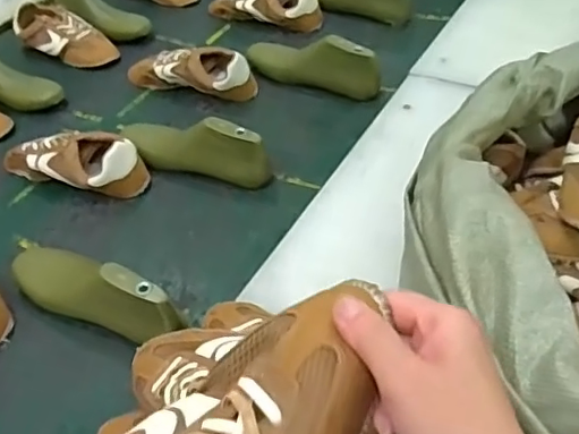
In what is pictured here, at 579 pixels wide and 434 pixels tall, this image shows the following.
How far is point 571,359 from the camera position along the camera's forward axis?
0.41 m

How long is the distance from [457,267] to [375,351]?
7.82 inches

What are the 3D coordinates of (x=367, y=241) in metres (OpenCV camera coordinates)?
(0.091, 0.029, 0.757)

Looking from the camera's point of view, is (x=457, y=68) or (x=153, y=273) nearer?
(x=153, y=273)

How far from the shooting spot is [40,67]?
124.0 centimetres

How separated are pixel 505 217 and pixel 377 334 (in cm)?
23.3

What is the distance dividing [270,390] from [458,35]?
97.3 centimetres

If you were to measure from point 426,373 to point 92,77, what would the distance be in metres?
1.10

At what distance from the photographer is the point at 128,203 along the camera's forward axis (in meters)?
0.94

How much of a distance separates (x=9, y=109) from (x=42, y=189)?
8.70 inches

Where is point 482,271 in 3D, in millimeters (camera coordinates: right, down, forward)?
(142, 40, 482)

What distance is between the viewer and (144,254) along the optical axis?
0.86 metres

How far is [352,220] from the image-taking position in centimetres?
79.1

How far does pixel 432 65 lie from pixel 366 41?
222 millimetres

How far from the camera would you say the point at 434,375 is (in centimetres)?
28.1

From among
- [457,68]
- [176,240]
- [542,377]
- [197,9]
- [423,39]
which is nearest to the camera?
[542,377]

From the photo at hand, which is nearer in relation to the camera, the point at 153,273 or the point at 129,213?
the point at 153,273

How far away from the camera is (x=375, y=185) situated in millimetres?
839

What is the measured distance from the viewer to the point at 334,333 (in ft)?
1.02

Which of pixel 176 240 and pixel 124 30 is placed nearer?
pixel 176 240

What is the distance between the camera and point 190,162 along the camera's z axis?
0.94m

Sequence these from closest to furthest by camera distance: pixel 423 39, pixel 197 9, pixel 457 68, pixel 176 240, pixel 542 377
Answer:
pixel 542 377 → pixel 176 240 → pixel 457 68 → pixel 423 39 → pixel 197 9

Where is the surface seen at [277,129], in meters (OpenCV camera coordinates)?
(-0.021, -0.145, 1.070)
